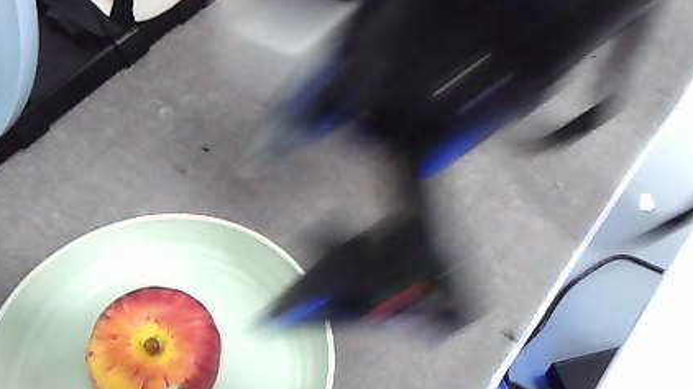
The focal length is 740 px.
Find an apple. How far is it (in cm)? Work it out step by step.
Location: (156, 337)
Edges: (87, 356), (219, 342)
Apparent span = √((219 - 87)² + (356 - 342)²) = 133 px
True span ≈ 6.9 cm
Depth = focal length × true span / apparent span = 740 × 6.9 / 133 = 38.4 cm
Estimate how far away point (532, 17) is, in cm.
21.9
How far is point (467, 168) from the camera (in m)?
0.539
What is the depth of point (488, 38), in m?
0.226
